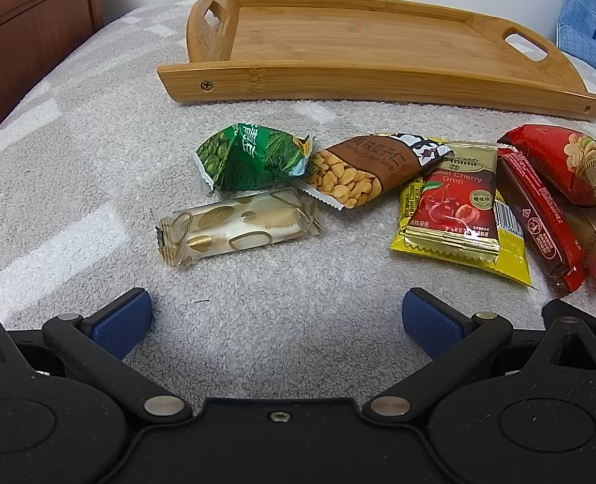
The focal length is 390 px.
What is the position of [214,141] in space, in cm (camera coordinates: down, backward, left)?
(-4.8, -18.1, 4.1)

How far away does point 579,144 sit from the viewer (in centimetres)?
15.6

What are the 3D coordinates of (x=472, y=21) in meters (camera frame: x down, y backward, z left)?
(-0.280, -0.406, -0.233)

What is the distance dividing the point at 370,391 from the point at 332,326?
0.030 m

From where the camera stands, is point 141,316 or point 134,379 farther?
point 141,316

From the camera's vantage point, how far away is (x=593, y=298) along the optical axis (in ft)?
0.512

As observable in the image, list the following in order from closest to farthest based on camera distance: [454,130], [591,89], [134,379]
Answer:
[134,379]
[454,130]
[591,89]

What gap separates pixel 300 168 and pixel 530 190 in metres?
0.114

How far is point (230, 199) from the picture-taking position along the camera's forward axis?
0.553 feet

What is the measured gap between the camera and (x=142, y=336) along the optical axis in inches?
5.14

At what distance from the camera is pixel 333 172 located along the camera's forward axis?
17.7 cm

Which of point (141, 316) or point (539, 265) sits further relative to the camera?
point (539, 265)

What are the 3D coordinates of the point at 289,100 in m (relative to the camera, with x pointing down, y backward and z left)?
(-0.092, -0.241, 0.005)

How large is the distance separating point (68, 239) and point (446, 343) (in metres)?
0.172

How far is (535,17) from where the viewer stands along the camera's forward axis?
0.586 meters

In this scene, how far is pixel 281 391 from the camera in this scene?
0.425 ft

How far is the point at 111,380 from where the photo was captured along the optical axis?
0.067m

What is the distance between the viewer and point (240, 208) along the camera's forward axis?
0.530ft

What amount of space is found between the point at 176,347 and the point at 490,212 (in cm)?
13.7

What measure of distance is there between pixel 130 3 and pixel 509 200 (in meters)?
0.694

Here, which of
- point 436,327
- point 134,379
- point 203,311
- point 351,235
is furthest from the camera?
point 351,235

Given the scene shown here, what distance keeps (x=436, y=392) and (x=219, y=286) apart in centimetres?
10.7

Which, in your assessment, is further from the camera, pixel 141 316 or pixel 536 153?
pixel 536 153
